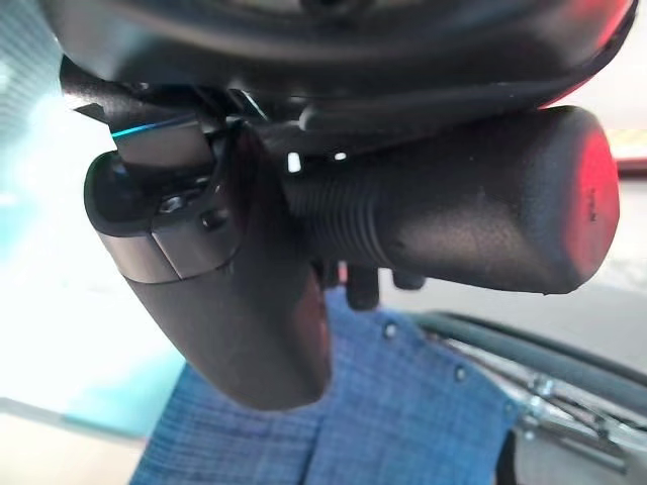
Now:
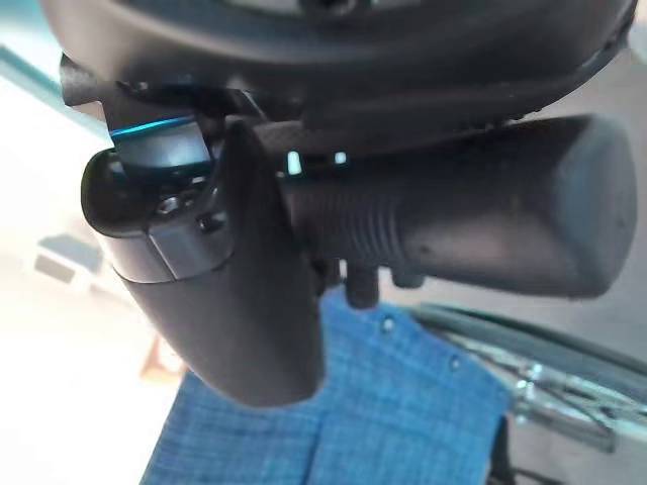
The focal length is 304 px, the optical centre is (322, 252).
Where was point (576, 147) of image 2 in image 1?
moved
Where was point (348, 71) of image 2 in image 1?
on the gripper
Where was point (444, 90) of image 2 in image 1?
on the gripper
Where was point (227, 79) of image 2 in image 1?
on the gripper
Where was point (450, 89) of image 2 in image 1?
on the gripper
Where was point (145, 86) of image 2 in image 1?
on the gripper
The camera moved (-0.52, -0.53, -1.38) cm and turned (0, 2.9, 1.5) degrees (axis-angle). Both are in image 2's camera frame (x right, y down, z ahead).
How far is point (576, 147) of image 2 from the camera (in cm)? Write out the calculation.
Match in image 1: it moved, so can't triangulate
Depth by eye ≈ 4.5 cm
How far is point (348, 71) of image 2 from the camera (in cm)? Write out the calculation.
Match in image 1: it moves with the camera, so can't triangulate
Depth by eye ≈ 4.2 cm
